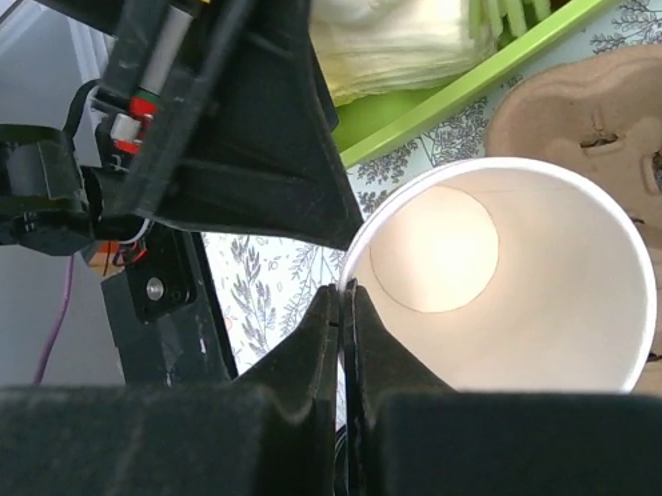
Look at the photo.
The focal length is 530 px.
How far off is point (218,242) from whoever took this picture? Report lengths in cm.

The distance from the camera to point (218,242) is 43.3 centimetres.

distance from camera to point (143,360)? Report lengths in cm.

From where the picture was taken, point (143,360) is about 47.7 centimetres away.

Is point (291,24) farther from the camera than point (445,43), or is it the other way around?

From the camera's viewpoint, the farther of point (291,24) and point (445,43) is point (445,43).

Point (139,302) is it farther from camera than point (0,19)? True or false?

false

